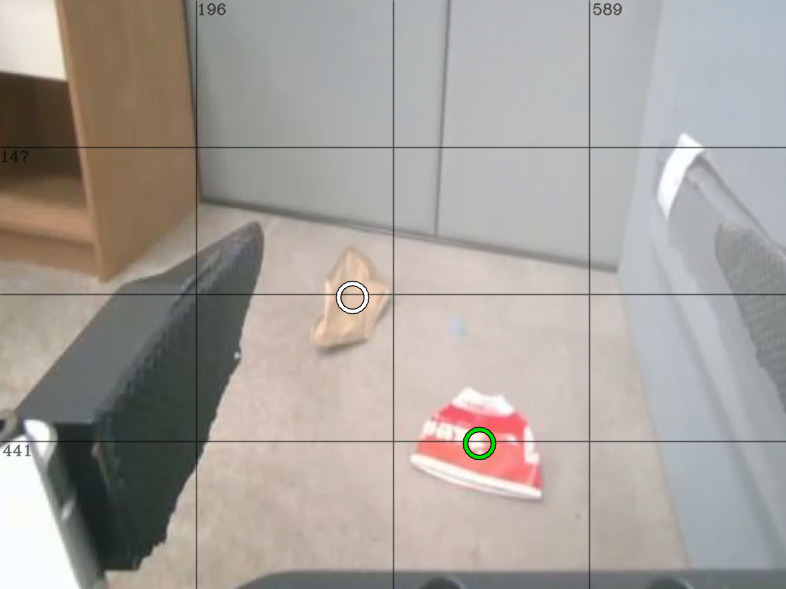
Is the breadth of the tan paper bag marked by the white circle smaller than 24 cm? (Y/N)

Y

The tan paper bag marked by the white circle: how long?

Maybe 18.5 cm.

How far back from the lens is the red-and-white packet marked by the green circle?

The depth is 69.7 cm.

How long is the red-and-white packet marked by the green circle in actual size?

16.0 cm end to end.

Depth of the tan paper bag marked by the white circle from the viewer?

Roughly 94.8 cm.

